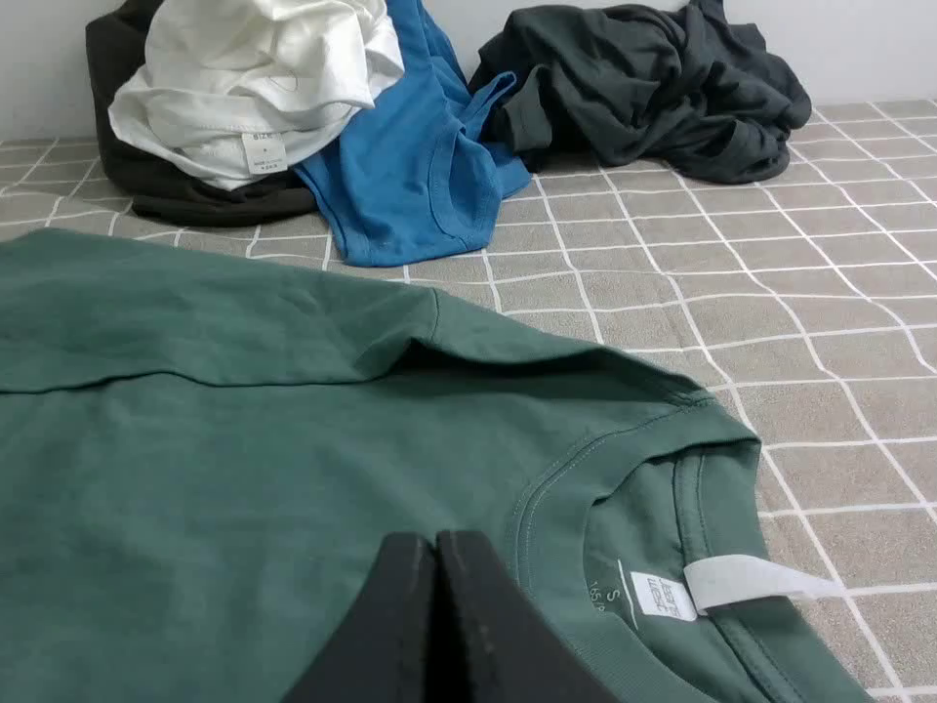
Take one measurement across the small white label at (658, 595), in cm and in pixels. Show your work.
Real size ≈ 1.8 cm
Opposite edges: (635, 592), (691, 601)
Apparent size = √((691 - 635)² + (601 - 592)²) = 57 px
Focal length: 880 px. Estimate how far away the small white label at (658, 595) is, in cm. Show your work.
Depth = focal length × real size / apparent size = 880 × 1.8 / 57 = 27.8 cm
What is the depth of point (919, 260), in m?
0.49
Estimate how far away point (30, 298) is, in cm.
47.8
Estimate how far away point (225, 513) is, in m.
0.35
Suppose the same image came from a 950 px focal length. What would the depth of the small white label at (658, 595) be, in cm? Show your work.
Depth = focal length × real size / apparent size = 950 × 1.8 / 57 = 30.0 cm
